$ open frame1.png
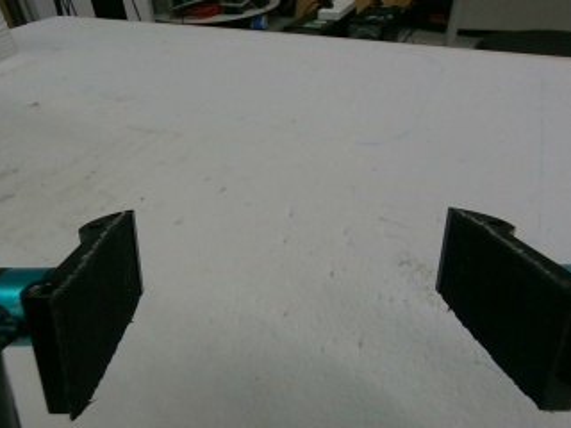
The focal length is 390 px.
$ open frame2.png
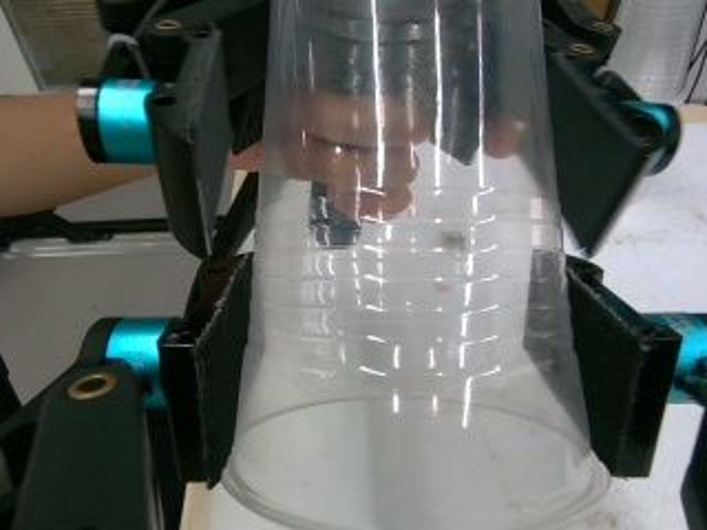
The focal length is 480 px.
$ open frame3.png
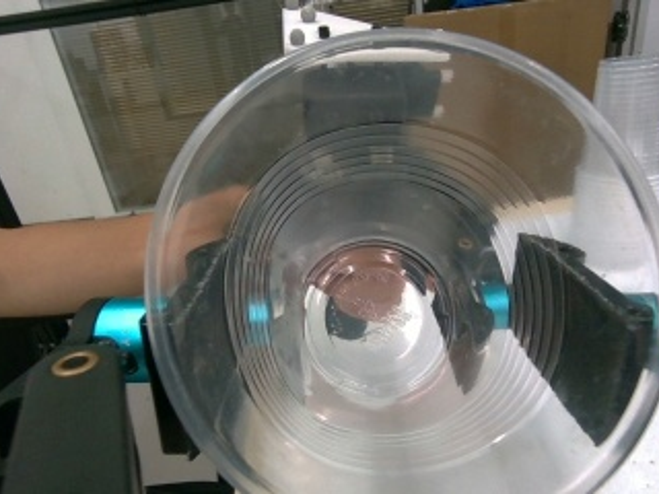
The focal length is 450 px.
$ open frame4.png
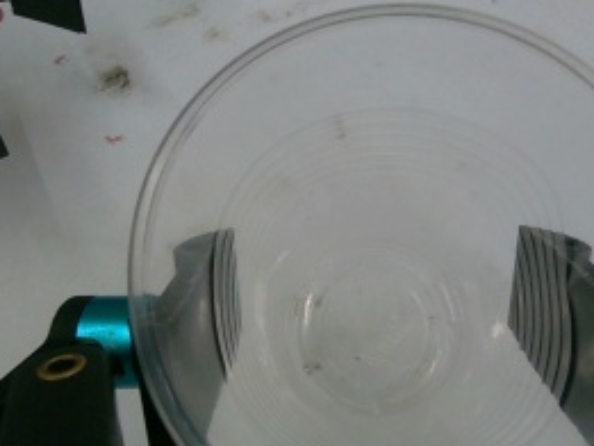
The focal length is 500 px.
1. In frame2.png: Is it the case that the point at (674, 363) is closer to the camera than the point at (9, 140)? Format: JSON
{"estimate": true}
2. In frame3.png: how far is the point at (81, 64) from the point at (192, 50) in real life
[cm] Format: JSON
{"estimate_cm": 54.7}
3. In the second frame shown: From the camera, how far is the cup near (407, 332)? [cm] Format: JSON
{"estimate_cm": 8.3}
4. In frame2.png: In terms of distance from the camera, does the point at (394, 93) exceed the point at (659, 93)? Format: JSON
{"estimate": false}
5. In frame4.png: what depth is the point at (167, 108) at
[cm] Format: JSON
{"estimate_cm": 31.7}
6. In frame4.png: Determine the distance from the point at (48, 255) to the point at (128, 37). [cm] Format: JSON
{"estimate_cm": 17.9}
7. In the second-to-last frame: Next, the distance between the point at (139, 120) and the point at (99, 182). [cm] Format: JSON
{"estimate_cm": 42.7}
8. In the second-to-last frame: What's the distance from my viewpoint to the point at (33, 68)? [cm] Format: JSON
{"estimate_cm": 216.8}
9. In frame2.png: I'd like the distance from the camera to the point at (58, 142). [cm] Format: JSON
{"estimate_cm": 30.9}
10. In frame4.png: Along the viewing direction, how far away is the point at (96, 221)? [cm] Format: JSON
{"estimate_cm": 27.4}
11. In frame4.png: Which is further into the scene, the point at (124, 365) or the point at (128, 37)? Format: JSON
{"estimate": "point at (128, 37)"}
